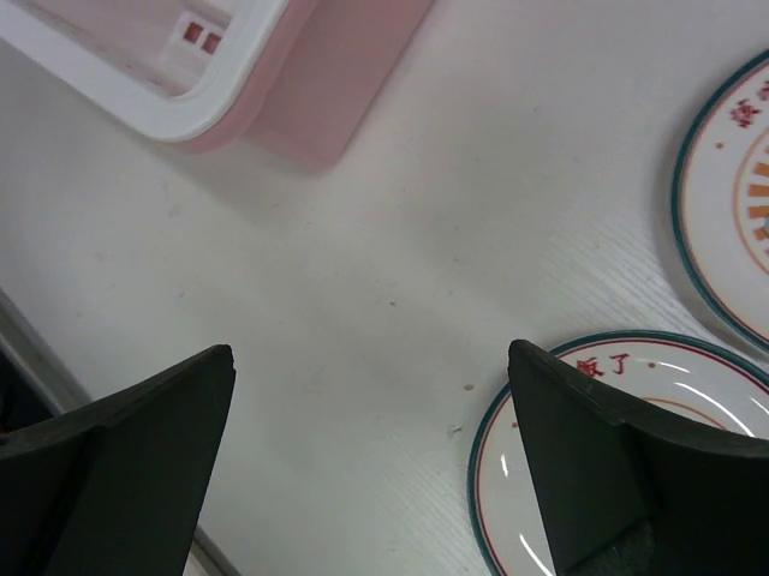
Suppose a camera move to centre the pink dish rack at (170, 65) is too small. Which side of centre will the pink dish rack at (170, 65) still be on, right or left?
left
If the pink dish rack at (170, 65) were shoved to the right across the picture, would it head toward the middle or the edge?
the middle
